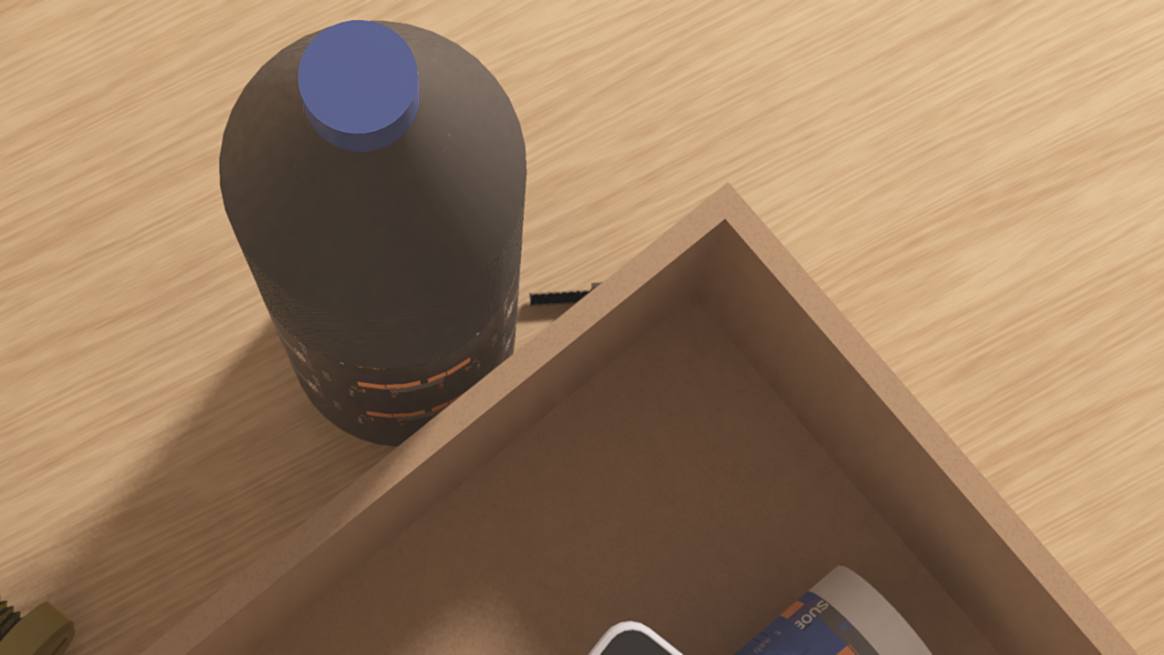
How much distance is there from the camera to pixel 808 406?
81.9 cm

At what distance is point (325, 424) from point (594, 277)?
12.0 cm

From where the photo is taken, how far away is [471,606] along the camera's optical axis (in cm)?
82.6

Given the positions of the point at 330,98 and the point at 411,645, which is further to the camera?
the point at 411,645

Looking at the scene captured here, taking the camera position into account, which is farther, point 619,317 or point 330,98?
point 619,317

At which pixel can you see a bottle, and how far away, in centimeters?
[380,218], 58.4 centimeters

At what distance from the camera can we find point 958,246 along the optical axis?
867mm

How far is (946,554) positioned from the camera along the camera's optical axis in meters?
0.80

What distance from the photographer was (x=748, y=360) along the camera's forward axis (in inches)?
33.44

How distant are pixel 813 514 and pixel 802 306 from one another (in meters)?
0.13

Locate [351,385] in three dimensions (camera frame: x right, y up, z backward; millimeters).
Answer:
(-77, -19, -725)

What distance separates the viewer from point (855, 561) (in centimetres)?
83.6

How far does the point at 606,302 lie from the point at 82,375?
0.23 metres

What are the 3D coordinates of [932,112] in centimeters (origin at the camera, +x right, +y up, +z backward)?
(14.2, 8.7, -87.9)

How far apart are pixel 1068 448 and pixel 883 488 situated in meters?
0.09

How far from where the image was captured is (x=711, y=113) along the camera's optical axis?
875 millimetres

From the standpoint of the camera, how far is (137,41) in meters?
0.87

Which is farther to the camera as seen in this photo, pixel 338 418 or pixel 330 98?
pixel 338 418
